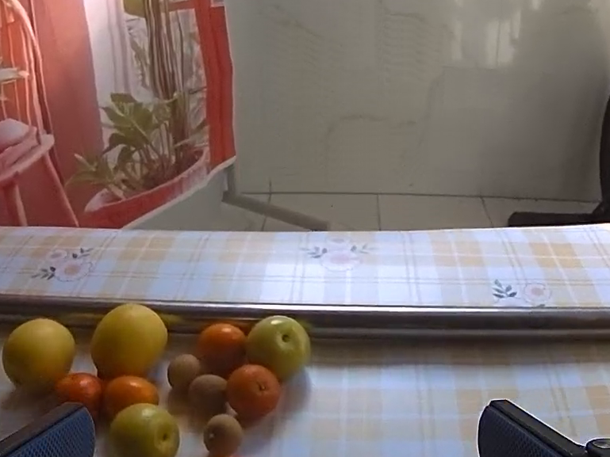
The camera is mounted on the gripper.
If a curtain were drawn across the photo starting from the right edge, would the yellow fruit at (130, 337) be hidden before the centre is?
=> No.
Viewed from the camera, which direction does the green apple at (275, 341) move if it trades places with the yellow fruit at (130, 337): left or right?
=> Left.
